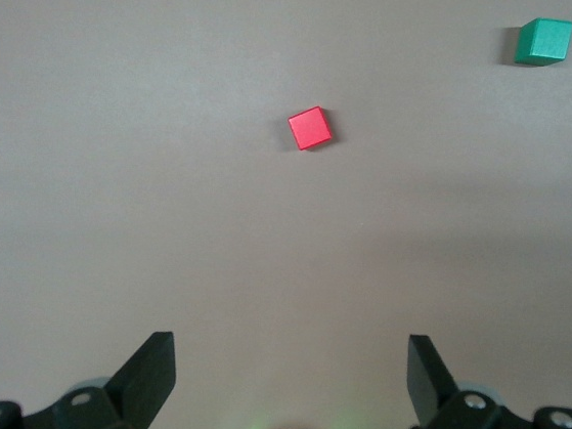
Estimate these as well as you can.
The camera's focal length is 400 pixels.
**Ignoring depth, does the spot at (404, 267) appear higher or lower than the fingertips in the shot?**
higher

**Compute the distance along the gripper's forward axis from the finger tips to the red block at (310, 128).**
0.409 meters

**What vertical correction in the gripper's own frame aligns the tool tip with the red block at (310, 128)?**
0.141 meters up

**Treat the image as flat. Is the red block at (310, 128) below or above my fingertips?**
above

